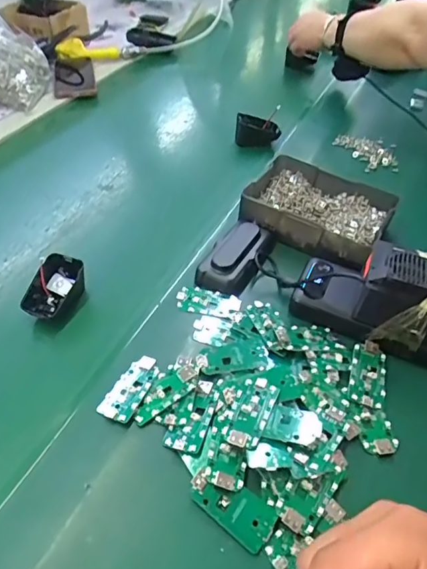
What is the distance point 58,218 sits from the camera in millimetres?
588

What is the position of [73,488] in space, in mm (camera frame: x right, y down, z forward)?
(-106, 154, 343)

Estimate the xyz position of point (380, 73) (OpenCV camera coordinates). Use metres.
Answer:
(0.296, -0.376, 0.839)

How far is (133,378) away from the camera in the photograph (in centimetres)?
40.4

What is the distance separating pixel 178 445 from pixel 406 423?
0.194m

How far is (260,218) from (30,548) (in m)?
0.393

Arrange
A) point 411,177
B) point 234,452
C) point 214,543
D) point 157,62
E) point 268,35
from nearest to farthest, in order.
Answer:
point 214,543 < point 234,452 < point 411,177 < point 157,62 < point 268,35

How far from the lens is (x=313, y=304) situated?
0.458m

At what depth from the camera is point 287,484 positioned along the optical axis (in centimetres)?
34.7

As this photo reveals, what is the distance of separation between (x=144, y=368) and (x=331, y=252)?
0.250m

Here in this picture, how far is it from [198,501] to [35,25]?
3.257 ft

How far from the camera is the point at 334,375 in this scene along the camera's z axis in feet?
1.379

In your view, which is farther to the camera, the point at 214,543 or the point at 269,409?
the point at 269,409

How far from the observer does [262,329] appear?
0.450m

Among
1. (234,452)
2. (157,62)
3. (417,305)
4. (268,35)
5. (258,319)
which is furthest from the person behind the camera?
(268,35)

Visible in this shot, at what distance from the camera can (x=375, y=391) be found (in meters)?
0.417

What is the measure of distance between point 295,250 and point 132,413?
0.275 meters

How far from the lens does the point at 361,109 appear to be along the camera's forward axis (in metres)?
0.811

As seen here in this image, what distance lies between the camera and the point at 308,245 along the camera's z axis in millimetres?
536

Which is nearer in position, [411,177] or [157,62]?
[411,177]

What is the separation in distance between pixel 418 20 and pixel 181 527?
70.6cm

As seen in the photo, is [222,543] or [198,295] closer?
[222,543]

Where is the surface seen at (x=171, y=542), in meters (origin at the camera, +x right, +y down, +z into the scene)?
(-0.030, 0.181, 0.325)
